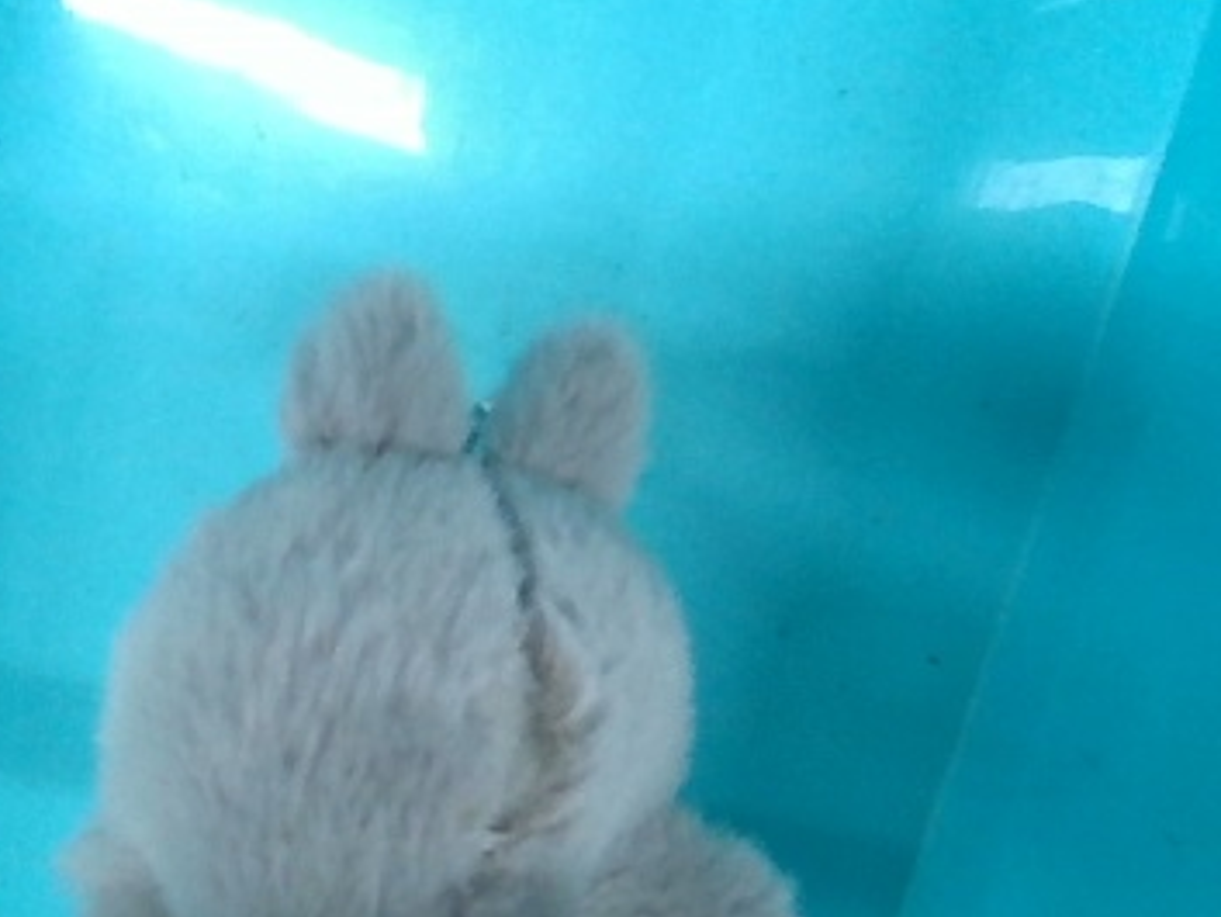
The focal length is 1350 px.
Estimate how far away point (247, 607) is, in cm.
13.2
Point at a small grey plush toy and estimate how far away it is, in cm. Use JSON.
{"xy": [396, 731], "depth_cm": 12.6}
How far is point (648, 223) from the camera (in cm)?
23.6
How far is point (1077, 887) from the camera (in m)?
0.216
